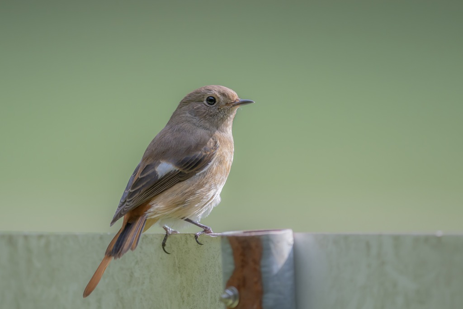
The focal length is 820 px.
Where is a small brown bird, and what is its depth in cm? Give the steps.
Pixel: (177, 173)
Edges: (87, 295), (233, 91)
Span in pixels = sqrt((233 - 87)^2 + (295 - 91)^2) = 251 px
Real span ≈ 13.7 cm
Depth = focal length * real span / span in pixels = 820 * 13.7 / 251 = 44.8 cm
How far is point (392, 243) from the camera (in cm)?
26.3
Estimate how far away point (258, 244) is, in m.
0.279
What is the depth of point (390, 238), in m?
0.263
